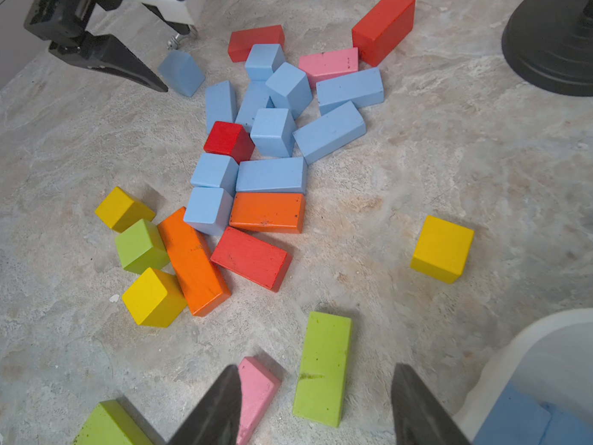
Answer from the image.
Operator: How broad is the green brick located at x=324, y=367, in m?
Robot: 0.030
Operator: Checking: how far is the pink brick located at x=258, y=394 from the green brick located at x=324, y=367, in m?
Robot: 0.048
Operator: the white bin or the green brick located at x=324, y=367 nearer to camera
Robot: white bin
